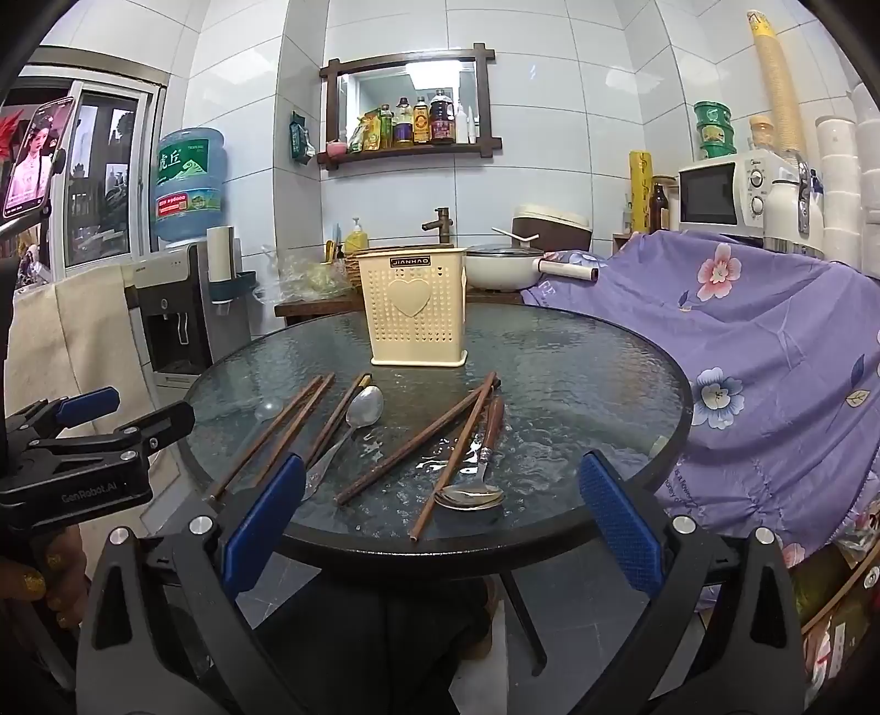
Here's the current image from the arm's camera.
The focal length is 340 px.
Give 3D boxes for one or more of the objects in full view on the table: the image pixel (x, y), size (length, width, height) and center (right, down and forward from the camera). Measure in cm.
metal spoon: [476, 493], [14.8, 3.6, 1.9], [4.1, 7.5, 26.5] cm

